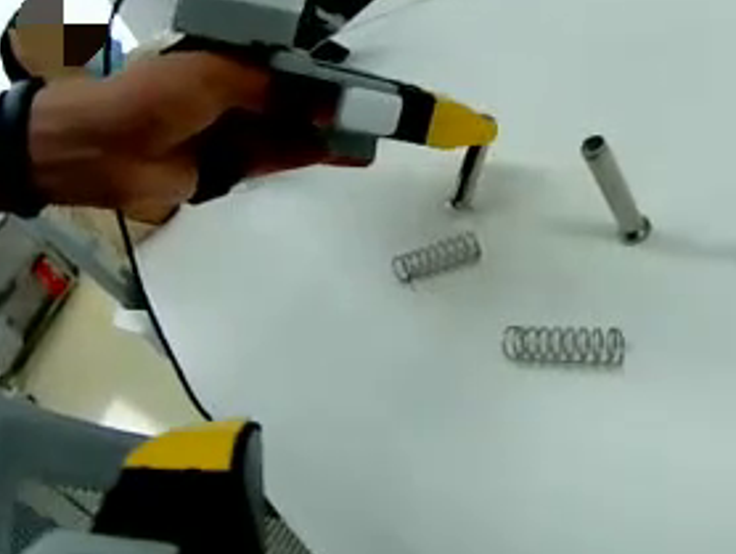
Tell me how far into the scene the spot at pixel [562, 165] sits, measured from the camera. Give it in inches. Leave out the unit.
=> 11.9
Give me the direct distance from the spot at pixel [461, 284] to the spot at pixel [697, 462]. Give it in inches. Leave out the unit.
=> 6.3
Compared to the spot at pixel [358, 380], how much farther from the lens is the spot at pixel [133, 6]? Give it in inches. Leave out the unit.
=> 134.4
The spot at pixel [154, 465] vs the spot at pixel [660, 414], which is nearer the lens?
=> spot at pixel [154, 465]
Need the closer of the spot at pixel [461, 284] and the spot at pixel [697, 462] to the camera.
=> spot at pixel [697, 462]
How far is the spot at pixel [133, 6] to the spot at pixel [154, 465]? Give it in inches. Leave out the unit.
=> 178.0
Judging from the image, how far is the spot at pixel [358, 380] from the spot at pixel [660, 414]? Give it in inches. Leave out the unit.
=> 6.4
